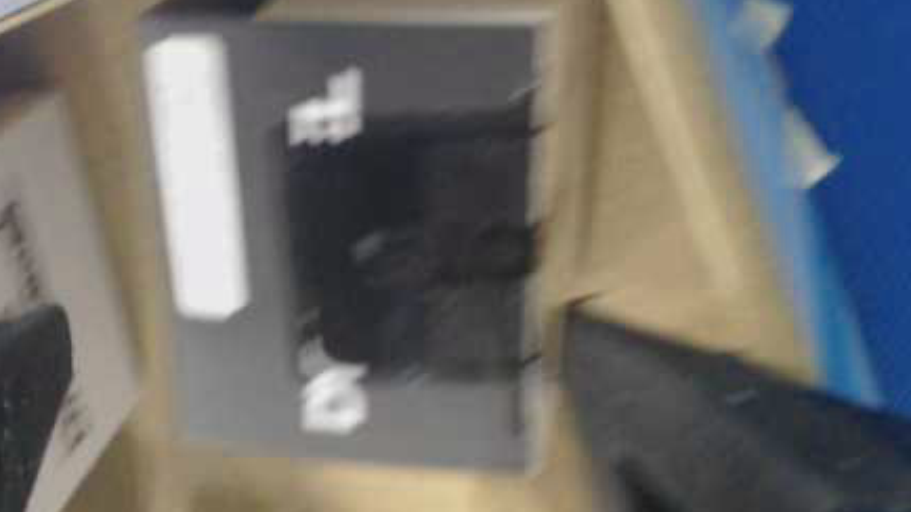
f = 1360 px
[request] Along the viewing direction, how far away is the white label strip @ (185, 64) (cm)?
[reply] 15.9
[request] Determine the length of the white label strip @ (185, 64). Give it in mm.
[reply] 37
